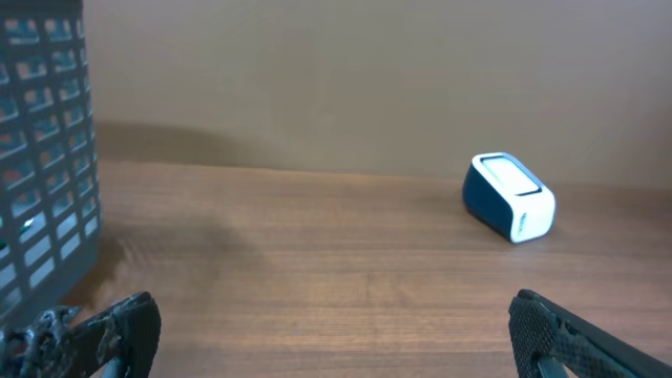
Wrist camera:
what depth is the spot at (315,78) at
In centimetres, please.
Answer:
56.8 cm
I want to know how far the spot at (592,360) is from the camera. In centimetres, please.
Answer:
6.4 cm
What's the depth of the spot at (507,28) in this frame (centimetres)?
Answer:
54.3 cm
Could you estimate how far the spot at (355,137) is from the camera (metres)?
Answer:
0.619 m
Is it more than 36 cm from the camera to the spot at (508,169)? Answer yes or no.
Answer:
yes
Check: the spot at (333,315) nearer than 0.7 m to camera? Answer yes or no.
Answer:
yes
